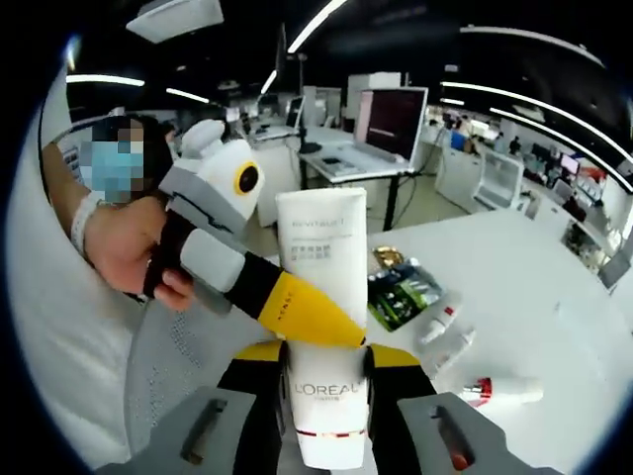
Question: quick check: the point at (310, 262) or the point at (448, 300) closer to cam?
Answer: the point at (310, 262)

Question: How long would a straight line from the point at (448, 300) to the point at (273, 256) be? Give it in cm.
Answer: 34.3 cm

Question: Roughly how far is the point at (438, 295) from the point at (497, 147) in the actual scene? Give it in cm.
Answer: 464.7 cm

